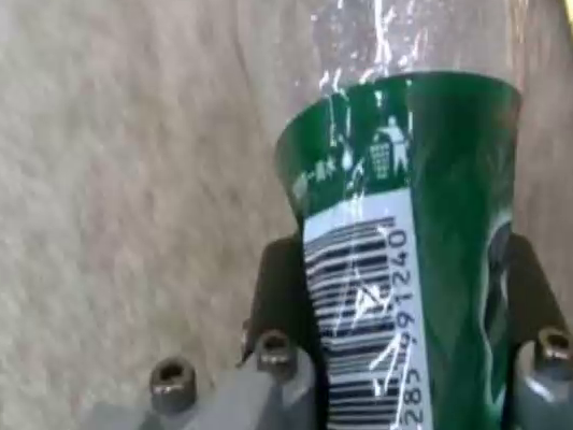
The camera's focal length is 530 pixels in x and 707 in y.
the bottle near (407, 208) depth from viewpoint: 8.7 centimetres
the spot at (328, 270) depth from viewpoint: 9.5 centimetres
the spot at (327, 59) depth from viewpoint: 9.4 centimetres
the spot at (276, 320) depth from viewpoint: 10.1 centimetres
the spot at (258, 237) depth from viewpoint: 14.8 centimetres
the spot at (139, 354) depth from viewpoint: 15.7 centimetres
